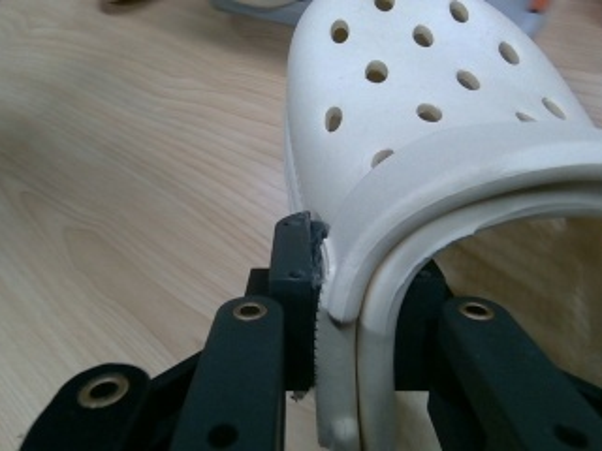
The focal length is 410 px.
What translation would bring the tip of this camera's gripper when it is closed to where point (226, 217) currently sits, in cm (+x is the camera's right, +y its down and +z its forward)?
(-5.1, -1.1, 11.3)

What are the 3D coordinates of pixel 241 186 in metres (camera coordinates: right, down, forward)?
(-0.033, -0.022, 0.231)

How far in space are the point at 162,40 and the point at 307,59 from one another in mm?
250

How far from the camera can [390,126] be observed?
8.7 cm

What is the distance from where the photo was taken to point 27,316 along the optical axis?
23.5 cm

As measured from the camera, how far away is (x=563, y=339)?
0.15m

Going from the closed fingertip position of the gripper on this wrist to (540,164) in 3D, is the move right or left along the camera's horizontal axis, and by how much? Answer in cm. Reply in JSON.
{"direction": "right", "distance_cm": 2.5}

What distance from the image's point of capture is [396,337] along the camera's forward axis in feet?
0.25

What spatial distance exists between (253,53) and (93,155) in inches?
5.11

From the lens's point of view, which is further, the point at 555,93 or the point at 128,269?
the point at 128,269

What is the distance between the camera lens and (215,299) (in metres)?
0.20

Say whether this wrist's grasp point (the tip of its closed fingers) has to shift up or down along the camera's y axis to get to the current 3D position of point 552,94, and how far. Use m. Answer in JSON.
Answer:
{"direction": "up", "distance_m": 0.037}

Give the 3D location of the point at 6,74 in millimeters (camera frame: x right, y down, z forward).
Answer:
(-261, -134, 363)

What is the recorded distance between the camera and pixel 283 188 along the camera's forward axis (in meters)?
0.22

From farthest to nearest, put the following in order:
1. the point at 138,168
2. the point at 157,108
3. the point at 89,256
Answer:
the point at 157,108, the point at 138,168, the point at 89,256

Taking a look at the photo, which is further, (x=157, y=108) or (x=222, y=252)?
(x=157, y=108)

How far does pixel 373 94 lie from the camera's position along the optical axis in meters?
0.09

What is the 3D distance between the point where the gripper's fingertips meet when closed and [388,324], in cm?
4.2

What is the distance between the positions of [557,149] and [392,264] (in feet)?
0.10

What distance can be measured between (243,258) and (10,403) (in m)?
0.14

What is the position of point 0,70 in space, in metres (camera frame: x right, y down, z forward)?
(-0.271, -0.140, 0.369)

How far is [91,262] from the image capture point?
239mm

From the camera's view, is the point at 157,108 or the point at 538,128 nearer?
the point at 538,128

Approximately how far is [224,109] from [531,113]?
0.678 feet

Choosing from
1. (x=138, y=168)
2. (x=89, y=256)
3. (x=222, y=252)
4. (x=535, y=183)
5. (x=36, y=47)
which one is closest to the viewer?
(x=535, y=183)

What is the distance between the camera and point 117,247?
0.24 m

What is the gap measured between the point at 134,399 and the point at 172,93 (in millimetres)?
266
